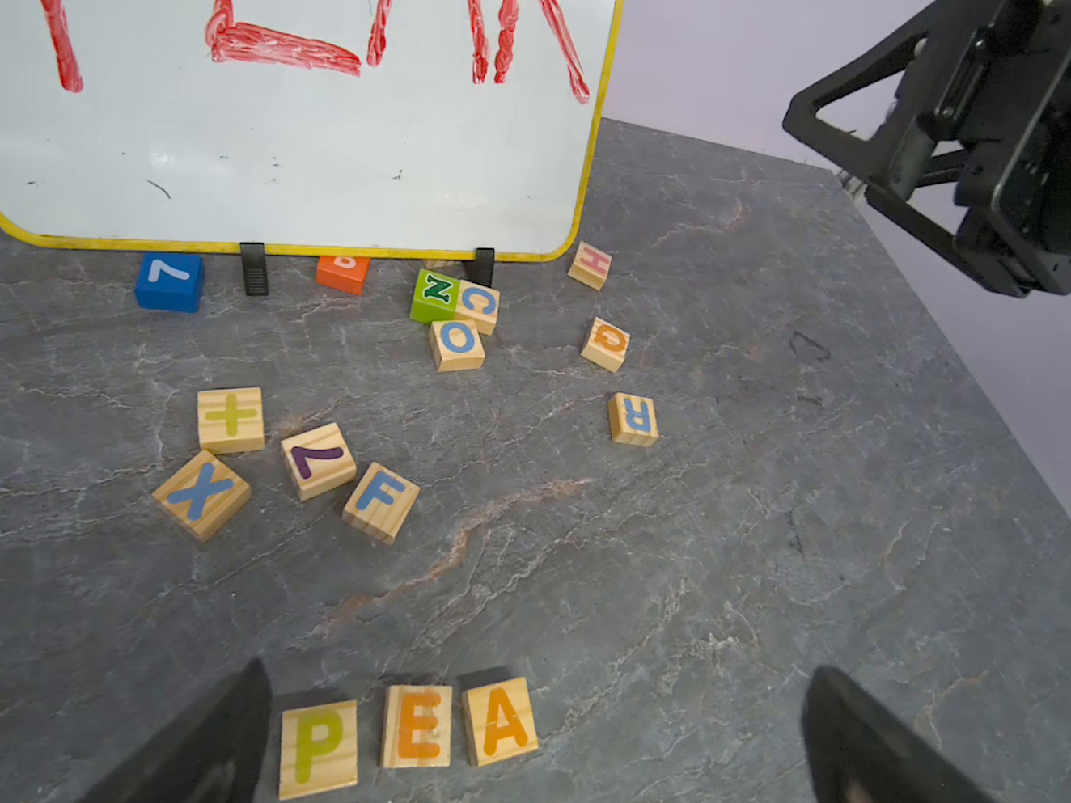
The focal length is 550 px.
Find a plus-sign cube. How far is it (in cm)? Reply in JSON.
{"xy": [230, 410], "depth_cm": 28.6}
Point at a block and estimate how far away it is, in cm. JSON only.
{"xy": [315, 730], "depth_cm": 22.9}
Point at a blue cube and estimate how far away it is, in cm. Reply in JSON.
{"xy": [170, 282], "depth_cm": 31.4}
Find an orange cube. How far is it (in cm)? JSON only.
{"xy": [343, 272], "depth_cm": 36.1}
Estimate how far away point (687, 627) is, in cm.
32.6
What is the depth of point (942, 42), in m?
0.18
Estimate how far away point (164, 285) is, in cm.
31.2
